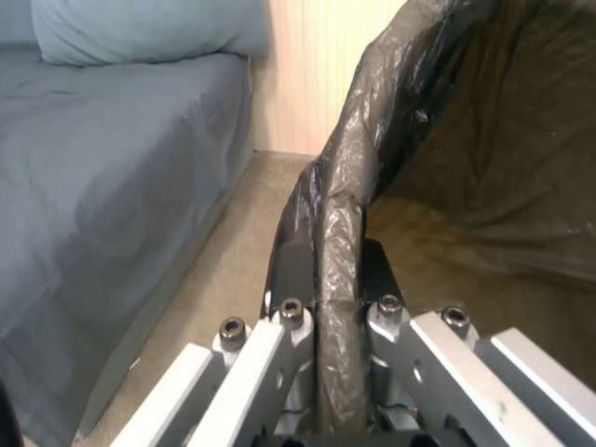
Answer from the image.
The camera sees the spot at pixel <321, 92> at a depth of 92.3 cm.
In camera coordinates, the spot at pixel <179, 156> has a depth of 60.9 cm.
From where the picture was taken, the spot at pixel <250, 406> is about 7.1 cm away.
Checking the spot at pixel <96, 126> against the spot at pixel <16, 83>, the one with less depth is the spot at pixel <96, 126>.
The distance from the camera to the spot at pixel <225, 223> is 86.7 cm.
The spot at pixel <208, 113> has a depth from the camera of 69.1 cm.
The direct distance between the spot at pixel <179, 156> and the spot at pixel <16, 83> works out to 50.7 cm.
